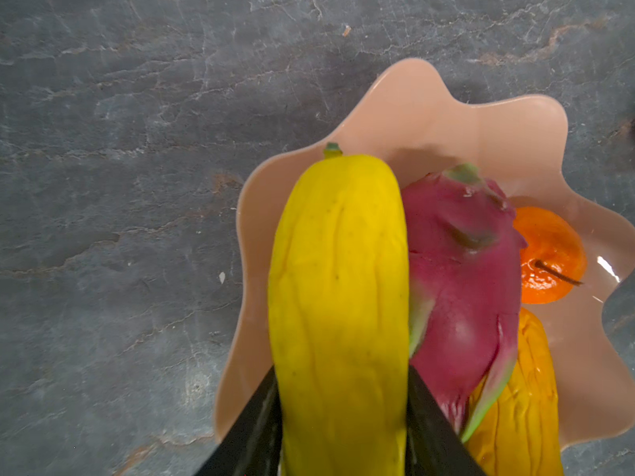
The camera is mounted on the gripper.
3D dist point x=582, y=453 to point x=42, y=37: 49.5 centimeters
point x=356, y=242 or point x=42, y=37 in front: Point x=356, y=242
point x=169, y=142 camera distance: 17.8 centimeters
